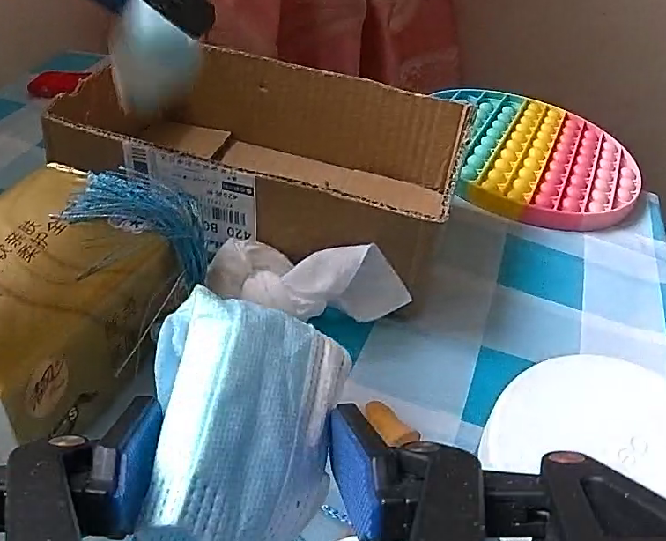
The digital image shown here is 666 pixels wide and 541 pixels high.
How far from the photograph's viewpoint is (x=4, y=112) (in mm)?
476

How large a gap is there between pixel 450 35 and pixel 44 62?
2.418 feet

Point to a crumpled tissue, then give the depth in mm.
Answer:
(314, 276), 303 mm

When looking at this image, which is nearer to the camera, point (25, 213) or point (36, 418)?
point (36, 418)

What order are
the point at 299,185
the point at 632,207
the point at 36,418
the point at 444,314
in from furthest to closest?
the point at 632,207
the point at 444,314
the point at 299,185
the point at 36,418

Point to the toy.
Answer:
[155, 63]

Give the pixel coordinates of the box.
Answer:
(297, 178)

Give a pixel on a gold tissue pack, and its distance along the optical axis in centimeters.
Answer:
(24, 312), 22.2 centimeters

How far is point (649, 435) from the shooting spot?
200 mm

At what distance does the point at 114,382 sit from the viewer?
263 mm

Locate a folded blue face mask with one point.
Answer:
[244, 434]

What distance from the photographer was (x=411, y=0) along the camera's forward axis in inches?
37.14

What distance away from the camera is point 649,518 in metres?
0.078

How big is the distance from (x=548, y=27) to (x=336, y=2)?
0.559 m

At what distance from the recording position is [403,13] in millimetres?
910

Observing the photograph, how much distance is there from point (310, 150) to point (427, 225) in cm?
16.2

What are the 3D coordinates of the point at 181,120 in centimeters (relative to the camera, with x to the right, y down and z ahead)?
(-10.7, -10.8, 45.3)

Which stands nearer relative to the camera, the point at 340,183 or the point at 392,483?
the point at 392,483

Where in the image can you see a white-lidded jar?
[612,451]

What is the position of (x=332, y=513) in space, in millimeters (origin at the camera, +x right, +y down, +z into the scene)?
(1, 91, 235)

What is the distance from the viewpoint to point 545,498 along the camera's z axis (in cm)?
8.8

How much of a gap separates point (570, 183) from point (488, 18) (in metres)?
0.729

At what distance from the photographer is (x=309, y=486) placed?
129mm
